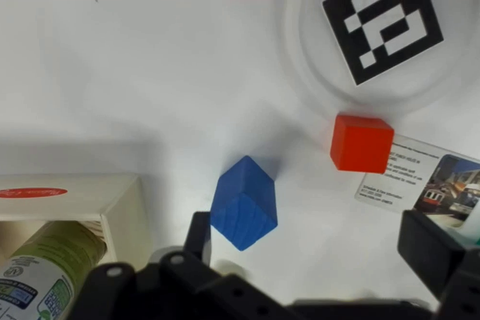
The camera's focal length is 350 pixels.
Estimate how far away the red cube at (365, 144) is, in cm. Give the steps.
Physical span ≈ 3.7 cm
Endpoints: (331, 140), (391, 148)
Apparent span = √((391 - 331)² + (148 - 140)²) = 61 px
Distance from the camera = focal length × physical span / apparent span = 350 × 3.7 / 61 = 21.2 cm
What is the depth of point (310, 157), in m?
0.250
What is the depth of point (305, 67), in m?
0.225
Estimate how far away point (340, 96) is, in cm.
23.1
